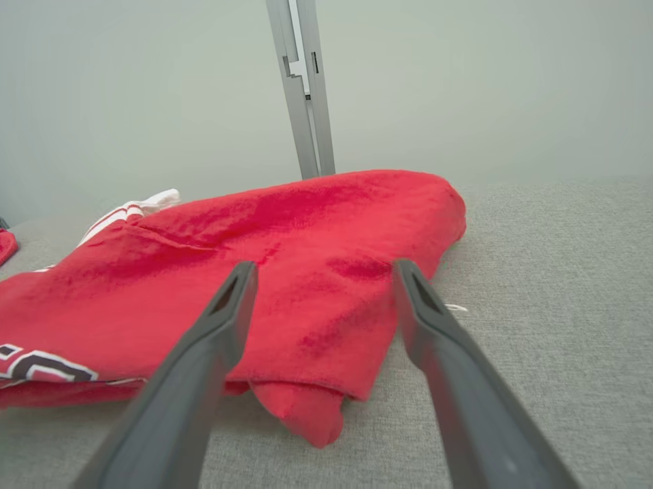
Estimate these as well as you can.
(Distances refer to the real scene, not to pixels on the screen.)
Euclidean the spot at (x=448, y=382)–the spot at (x=88, y=35) - 86 centimetres
the spot at (x=335, y=262)–the spot at (x=568, y=360) distance - 14 centimetres
the spot at (x=88, y=35) depth beyond the spot at (x=335, y=262) - 44 centimetres
the spot at (x=568, y=360) camera depth - 19 centimetres
